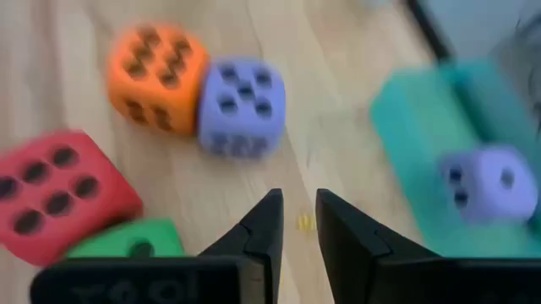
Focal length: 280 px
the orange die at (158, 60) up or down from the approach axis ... up
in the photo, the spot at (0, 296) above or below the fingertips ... below
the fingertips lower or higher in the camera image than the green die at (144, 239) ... higher
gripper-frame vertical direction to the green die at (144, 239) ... down
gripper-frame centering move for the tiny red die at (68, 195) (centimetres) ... 15.1 left and 3.8 down
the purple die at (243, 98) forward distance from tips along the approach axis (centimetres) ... 15.7
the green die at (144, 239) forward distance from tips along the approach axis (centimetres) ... 6.2
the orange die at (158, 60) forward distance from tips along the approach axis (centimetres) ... 15.8
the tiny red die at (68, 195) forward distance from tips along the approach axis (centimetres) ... 7.1
